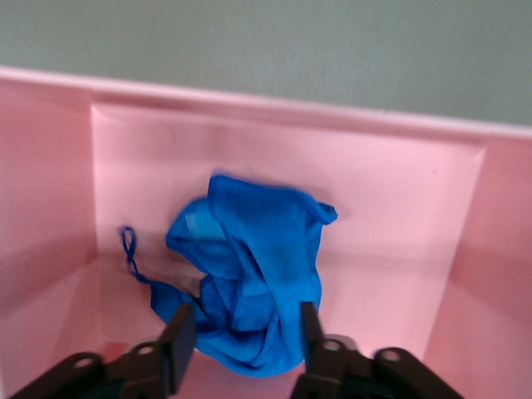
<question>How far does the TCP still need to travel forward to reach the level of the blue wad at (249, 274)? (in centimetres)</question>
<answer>7.9 centimetres from the fingertips.</answer>
